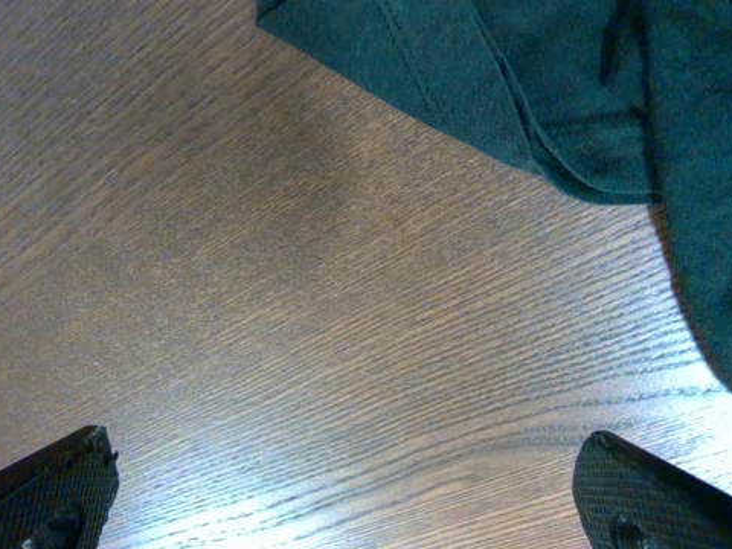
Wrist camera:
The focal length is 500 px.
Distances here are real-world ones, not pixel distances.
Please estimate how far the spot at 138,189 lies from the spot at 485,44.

About 14.5 centimeters, straight-line.

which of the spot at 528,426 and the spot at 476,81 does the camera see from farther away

The spot at 528,426 is deeper.

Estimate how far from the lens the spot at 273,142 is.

It's roughly 18.6 centimeters from the lens.

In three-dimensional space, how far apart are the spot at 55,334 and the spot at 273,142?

Estimated: 14.5 centimeters.

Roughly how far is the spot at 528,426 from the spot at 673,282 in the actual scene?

approx 7.3 centimeters

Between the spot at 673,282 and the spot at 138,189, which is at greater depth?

The farther one is the spot at 138,189.

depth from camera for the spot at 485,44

I'd estimate 15.8 centimeters.

